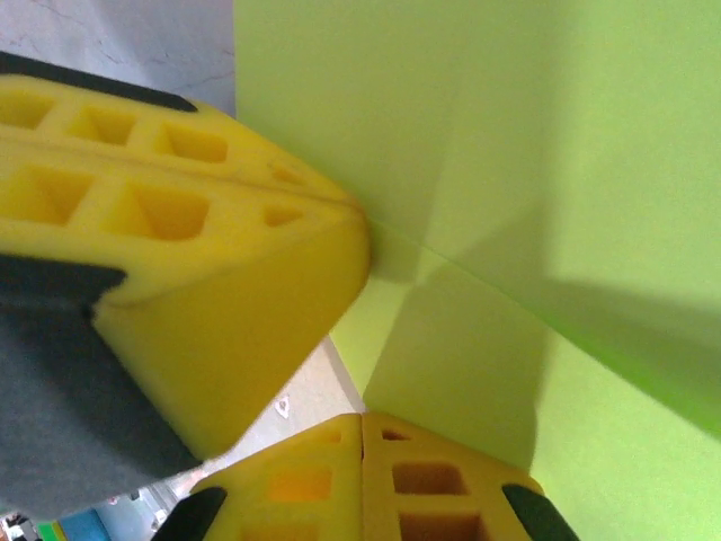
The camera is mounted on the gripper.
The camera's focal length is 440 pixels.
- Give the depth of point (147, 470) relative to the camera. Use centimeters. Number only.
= 6.1
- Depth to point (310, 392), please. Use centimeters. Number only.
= 10.7
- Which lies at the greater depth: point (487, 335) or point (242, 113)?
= point (242, 113)
